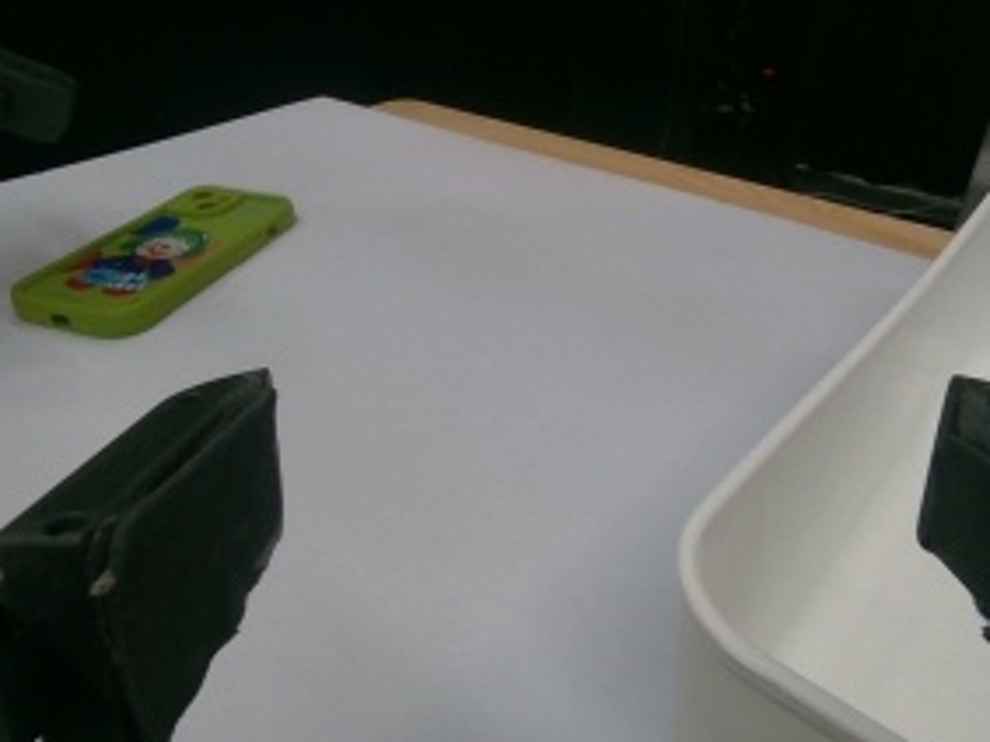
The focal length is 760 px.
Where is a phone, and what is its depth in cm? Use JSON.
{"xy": [106, 292], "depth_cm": 36.4}
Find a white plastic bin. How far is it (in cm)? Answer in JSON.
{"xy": [883, 677], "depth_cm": 20.4}
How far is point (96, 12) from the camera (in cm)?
104.5
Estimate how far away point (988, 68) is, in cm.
180.7
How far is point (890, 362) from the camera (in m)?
0.190
